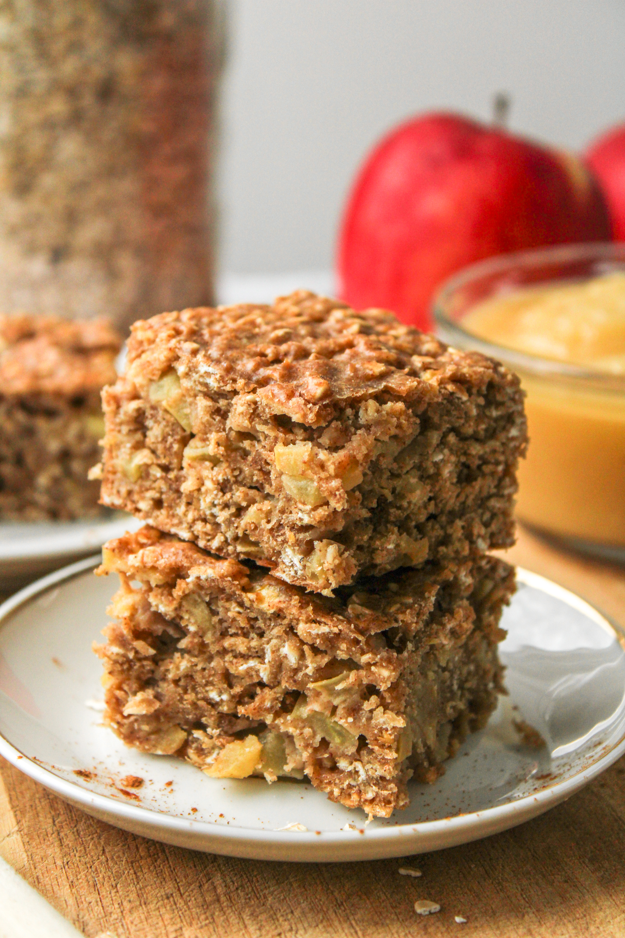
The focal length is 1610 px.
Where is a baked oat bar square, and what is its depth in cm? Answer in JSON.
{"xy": [312, 441], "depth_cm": 25.3}
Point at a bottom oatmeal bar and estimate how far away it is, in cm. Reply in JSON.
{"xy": [302, 668], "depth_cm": 26.4}
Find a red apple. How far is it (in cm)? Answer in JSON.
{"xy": [456, 209], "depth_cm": 48.0}
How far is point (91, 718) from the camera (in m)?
0.288
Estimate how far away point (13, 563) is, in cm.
32.9
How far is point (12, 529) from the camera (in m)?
0.384
